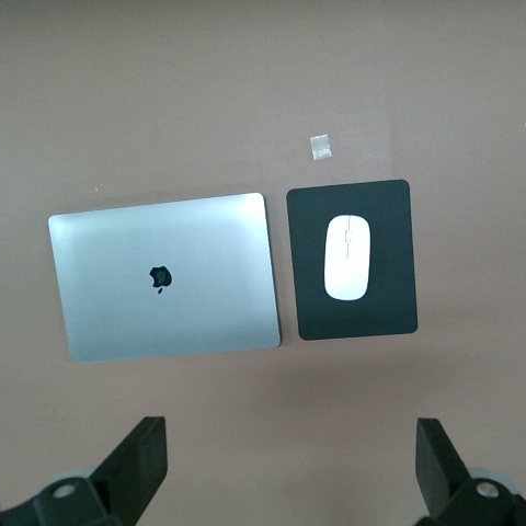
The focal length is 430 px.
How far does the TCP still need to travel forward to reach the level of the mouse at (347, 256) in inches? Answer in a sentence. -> In the gripper's forward direction, the gap from the tips to the mouse at (347, 256) measures 15.8 in.
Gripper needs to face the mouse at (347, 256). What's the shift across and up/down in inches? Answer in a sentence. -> The in-plane displacement between the gripper axis and the mouse at (347, 256) amounts to 1.9 in to the right and 1.6 in up.
